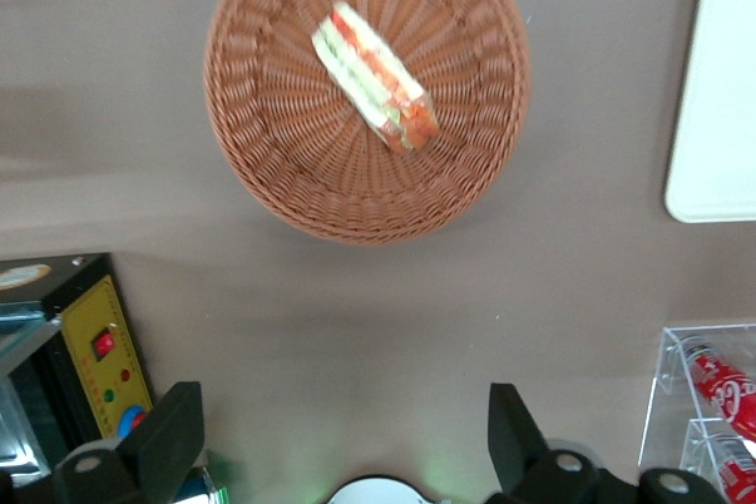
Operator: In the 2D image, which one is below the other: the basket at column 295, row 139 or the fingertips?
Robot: the fingertips
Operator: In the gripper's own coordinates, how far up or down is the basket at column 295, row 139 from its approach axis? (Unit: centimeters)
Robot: up: 9.2 centimetres
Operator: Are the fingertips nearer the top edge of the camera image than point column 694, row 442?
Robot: yes
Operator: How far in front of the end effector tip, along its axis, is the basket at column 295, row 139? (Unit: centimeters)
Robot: 35.6 centimetres
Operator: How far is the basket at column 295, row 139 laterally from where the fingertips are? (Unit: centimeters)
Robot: left: 7.9 centimetres
